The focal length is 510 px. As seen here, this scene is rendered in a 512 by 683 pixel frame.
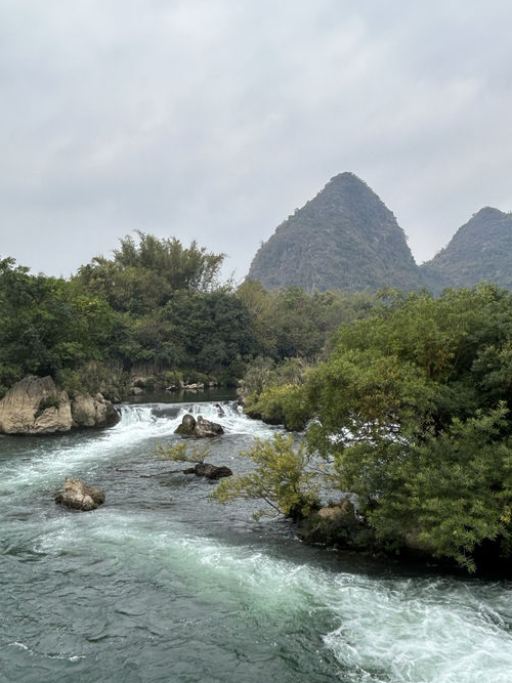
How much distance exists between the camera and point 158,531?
12601mm

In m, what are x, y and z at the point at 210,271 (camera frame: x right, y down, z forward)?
(-5.72, -8.69, 65.41)

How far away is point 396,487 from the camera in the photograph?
33.5 feet

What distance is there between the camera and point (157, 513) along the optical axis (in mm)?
14078

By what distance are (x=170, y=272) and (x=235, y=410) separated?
3281 cm

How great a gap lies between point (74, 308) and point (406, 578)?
2600 centimetres

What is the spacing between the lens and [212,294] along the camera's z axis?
2231 inches

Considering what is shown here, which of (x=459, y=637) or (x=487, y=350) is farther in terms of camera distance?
(x=487, y=350)

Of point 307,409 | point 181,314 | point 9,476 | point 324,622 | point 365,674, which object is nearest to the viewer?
point 365,674

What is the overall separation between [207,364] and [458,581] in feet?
143

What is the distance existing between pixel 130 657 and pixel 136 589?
2.21m

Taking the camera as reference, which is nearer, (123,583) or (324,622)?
(324,622)

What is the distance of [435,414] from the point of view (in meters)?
11.1

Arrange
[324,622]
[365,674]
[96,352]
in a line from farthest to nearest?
[96,352] → [324,622] → [365,674]

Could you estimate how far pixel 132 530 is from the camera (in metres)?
12.6

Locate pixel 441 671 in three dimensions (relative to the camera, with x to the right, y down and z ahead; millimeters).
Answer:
(2558, 4541, 6780)

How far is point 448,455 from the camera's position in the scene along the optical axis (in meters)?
9.83

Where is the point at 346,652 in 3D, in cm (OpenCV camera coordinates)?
(135, 463, 738)

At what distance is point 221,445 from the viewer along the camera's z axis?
77.4 feet

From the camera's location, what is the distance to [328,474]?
12.5 meters

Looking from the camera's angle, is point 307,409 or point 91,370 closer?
point 307,409

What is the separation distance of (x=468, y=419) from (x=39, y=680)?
848cm

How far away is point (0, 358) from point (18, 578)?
20695mm
